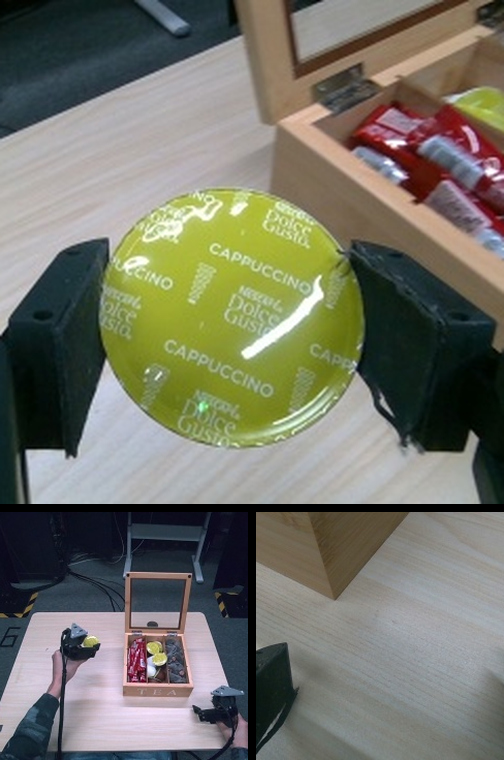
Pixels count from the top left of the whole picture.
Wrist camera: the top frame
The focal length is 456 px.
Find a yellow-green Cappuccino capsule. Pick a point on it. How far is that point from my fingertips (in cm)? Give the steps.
Where the fingertips would meet: pixel (232, 278), depth ≈ 11.2 cm
Yellow-green Cappuccino capsule: pixel (230, 315), depth ≈ 7.7 cm
Ahead = object depth - fingertip depth = 7.7 - 11.2 = -3.5 cm
Right of the fingertips ≈ -0.4 cm
Down from the fingertips ≈ 0.4 cm
Distance = √(ahead² + right² + down²) = √((-3.5)² + (-0.4)² + 0.4²) = 3.5 cm
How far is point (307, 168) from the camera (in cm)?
23.1
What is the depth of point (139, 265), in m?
0.081
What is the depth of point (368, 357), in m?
0.086
